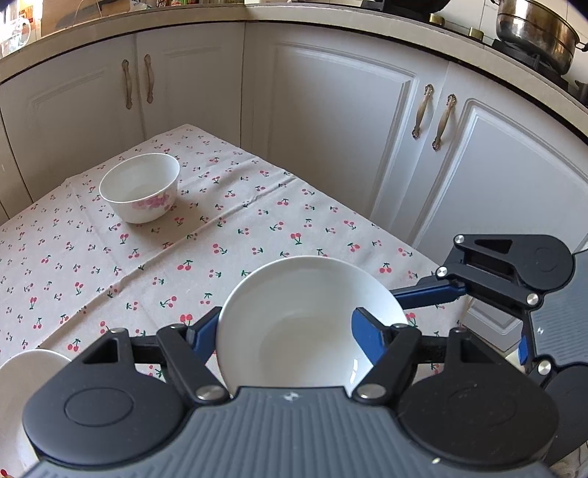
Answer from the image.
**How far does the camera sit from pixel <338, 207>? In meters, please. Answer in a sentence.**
Pixel <338, 207> lies at roughly 0.361m from the camera.

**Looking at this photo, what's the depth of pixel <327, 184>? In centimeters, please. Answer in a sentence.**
Measured from the camera, pixel <327, 184> is 84.7cm away.

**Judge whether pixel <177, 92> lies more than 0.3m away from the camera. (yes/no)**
Yes.

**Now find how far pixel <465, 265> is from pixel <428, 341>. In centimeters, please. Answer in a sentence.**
The direct distance between pixel <428, 341> and pixel <465, 265> works out to 7.7cm.

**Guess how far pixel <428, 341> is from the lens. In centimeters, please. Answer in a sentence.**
Pixel <428, 341> is at a depth of 9.1cm.

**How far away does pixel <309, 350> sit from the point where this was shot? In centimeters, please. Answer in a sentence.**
Seen from the camera, pixel <309, 350> lies at a depth of 15.8cm.

